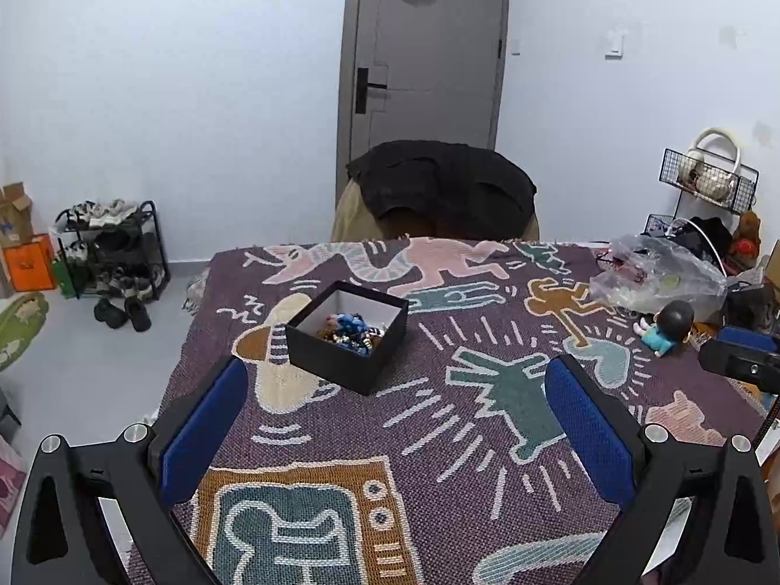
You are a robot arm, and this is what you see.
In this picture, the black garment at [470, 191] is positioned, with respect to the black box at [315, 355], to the right.
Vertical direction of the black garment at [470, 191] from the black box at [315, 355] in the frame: up
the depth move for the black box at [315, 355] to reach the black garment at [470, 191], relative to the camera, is farther
